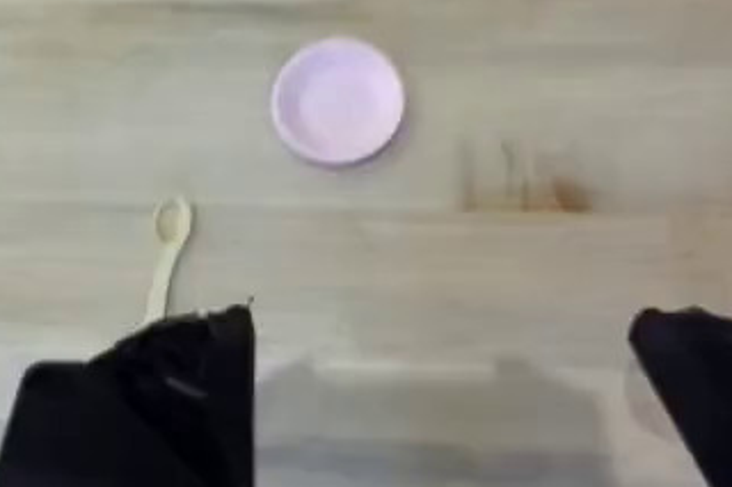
depth of the thin wooden spoon
(Unit: metres)
Around 0.498 meters.
At what distance from the camera does the smooth pink plate appear, in metres?
Roughly 0.497 meters.
gripper aperture needed for the smooth pink plate, in metres?
0.080 meters or so.
